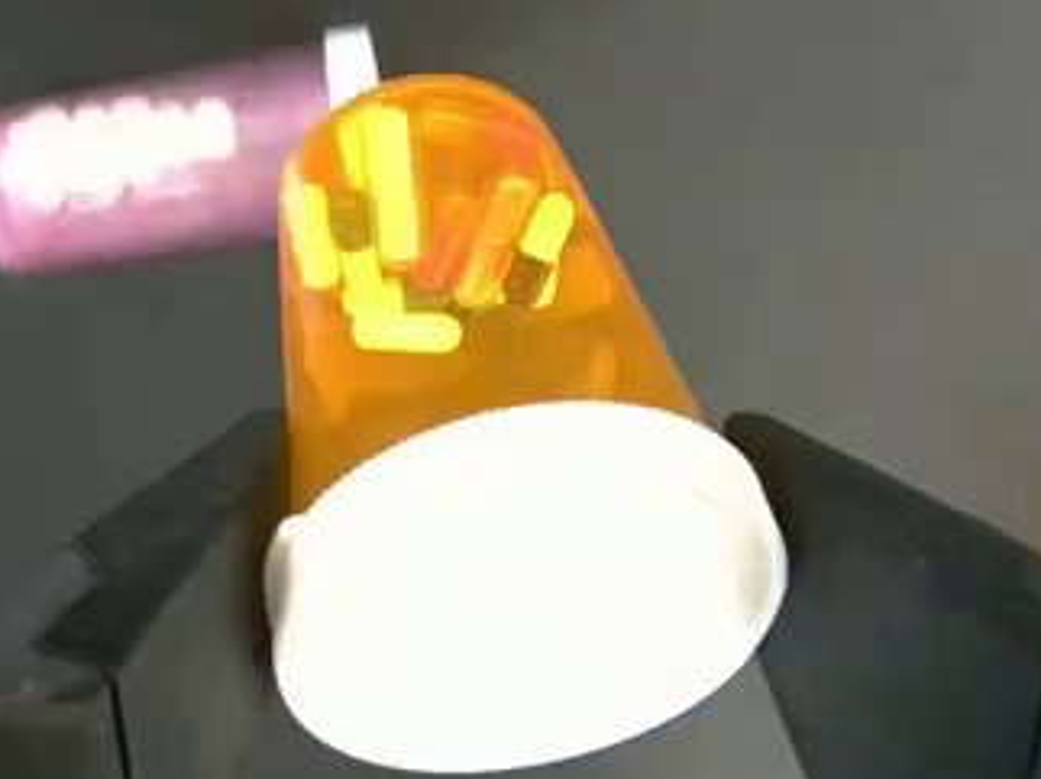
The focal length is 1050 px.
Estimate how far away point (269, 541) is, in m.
0.09
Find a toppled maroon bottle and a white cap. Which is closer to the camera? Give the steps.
Toppled maroon bottle: pixel (118, 172), depth ≈ 15.6 cm
White cap: pixel (525, 583), depth ≈ 8.5 cm
Depths: 8.5 < 15.6
Closer: white cap
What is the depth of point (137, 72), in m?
0.17
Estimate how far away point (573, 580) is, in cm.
8.5
